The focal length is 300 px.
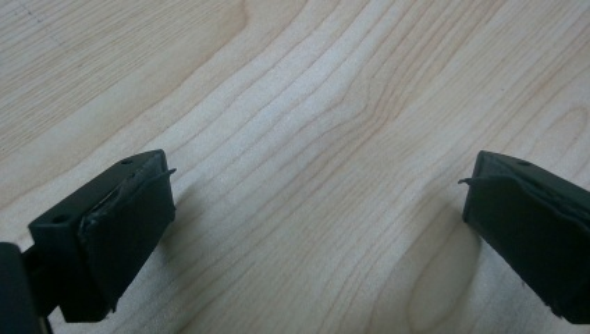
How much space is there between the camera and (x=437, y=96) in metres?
0.118

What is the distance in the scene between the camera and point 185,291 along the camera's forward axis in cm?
9.5

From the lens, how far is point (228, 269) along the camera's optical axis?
97 mm

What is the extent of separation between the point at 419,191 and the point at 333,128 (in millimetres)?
38

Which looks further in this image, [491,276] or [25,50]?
[25,50]

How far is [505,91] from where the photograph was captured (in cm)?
11.8

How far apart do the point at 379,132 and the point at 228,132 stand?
56 millimetres

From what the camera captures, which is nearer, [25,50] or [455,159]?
[455,159]

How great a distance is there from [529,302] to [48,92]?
0.194 m

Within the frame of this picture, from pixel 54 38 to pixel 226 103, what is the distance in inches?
3.47

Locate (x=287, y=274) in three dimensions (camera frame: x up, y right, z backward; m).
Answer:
(-0.034, -0.003, -0.096)

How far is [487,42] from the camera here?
12.8 cm

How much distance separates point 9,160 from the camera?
112mm

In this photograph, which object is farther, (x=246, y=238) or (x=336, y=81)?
(x=336, y=81)

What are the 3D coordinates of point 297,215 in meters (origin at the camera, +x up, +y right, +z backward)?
(-0.016, 0.001, -0.102)

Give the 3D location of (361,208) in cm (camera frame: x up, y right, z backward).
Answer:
(-1.4, 2.2, -10.3)

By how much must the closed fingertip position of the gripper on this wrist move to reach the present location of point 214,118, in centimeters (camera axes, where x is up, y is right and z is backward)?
(2.0, -4.0, -0.3)

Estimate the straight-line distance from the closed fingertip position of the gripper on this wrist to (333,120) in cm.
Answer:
2.0

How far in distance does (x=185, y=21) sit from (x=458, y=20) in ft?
0.398

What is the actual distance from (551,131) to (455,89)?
3.8cm

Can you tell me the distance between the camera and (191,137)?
112 millimetres

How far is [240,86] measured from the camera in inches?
4.74

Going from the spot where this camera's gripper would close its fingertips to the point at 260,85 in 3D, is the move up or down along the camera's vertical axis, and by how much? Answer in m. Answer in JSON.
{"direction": "up", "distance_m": 0.035}

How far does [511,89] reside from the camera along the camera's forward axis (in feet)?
0.388

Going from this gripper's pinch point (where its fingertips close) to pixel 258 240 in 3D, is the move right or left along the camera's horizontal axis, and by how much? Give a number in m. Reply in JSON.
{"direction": "left", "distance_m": 0.022}
